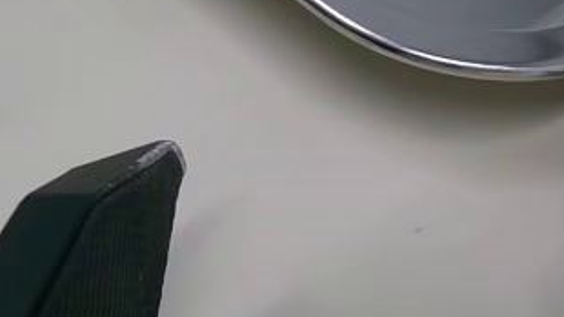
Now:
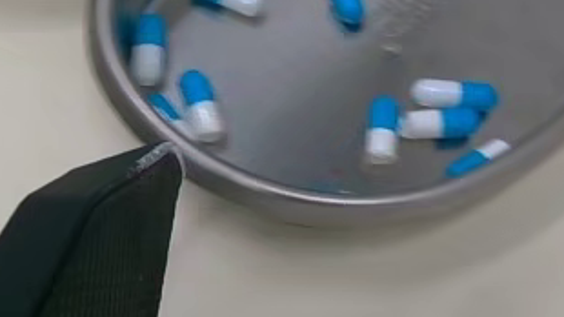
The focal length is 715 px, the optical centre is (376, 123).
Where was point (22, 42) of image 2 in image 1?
[529, 203]
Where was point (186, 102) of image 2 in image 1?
out of view
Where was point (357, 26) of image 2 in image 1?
out of view
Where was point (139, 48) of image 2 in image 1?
out of view
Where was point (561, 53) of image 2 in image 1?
out of view
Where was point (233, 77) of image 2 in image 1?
out of view
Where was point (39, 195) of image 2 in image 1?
on the gripper
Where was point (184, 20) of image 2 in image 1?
out of view
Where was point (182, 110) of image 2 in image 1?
out of view
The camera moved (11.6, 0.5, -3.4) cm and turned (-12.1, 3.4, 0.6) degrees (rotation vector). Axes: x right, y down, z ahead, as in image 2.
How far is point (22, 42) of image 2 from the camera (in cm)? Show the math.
Match in image 1: (529, 203)
Lens distortion: small
With the camera's turn undone = (529, 203) rotated by (12.1, -3.4, -0.6) degrees = (485, 50)
Parallax in x = 485 − 22 = 463 px
Pixels from centre = 485 − 376 = 109 px
Depth = (focal length × move right − pixels from centre × move ahead) / parallax = (715 × 11.6 − 109 × (-3.4)) / 463 = (8294 − (-370.6)) / 463 = 8664.6 / 463 = 18.7 cm
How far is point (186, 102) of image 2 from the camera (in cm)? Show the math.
Match in image 1: out of view, so can't triangulate
Estimated depth ≈ 17.8 cm
